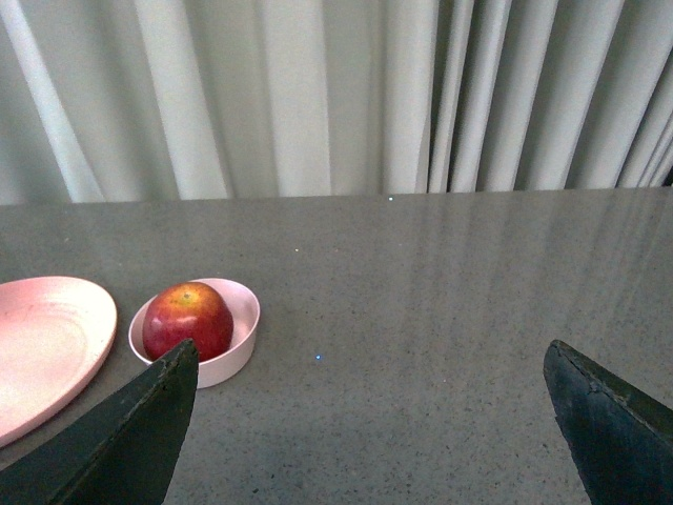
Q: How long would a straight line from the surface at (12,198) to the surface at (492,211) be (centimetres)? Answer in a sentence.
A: They're about 82.0cm apart.
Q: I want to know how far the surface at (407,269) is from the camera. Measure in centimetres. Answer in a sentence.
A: It's 52.8cm away.
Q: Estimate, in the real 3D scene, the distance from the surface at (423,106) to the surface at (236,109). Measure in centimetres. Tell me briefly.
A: About 29.3cm.
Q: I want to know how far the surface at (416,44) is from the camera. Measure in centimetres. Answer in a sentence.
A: The surface at (416,44) sits about 56.4cm away.
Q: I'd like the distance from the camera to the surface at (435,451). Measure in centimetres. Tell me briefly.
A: About 32.0cm.
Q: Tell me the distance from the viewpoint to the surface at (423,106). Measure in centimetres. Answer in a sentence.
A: The surface at (423,106) sits about 61.3cm away.
